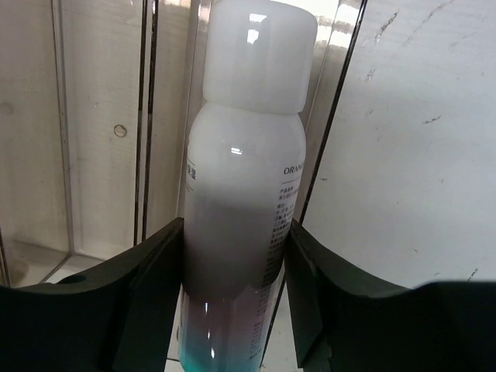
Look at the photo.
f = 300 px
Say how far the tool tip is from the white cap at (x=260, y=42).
86 mm
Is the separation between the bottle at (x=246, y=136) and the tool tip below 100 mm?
Yes
